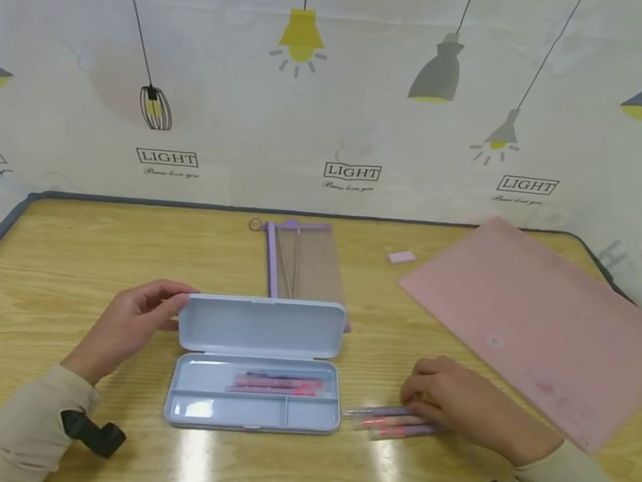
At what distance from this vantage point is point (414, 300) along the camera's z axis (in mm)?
588

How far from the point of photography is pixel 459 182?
0.646 meters

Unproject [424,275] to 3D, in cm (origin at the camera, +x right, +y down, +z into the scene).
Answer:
(16.5, 6.1, 62.5)

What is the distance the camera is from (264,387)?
0.459 m

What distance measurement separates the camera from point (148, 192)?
642 mm

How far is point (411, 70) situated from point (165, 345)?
513 millimetres

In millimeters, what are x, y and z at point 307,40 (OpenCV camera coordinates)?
(-17, -268, 457)

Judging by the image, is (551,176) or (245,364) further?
(551,176)

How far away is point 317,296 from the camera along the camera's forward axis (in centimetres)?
56.8

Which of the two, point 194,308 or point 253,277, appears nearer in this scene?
point 194,308

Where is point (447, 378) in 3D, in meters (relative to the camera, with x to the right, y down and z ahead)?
(0.132, 0.161, 0.414)

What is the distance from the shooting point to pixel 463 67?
1.659ft

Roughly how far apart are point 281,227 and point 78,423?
41.5 cm

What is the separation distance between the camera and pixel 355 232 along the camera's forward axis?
67.6cm

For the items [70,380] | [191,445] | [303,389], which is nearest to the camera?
[70,380]

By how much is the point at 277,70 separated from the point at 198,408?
46.6cm

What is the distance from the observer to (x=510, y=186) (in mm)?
654

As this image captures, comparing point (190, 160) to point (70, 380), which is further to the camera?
point (190, 160)

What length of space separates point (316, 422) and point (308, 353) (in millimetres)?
86

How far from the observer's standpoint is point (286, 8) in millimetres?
425

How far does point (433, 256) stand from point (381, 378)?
0.253 metres

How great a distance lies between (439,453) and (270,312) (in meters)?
0.260

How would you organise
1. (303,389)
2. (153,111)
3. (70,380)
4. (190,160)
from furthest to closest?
(190,160), (153,111), (303,389), (70,380)
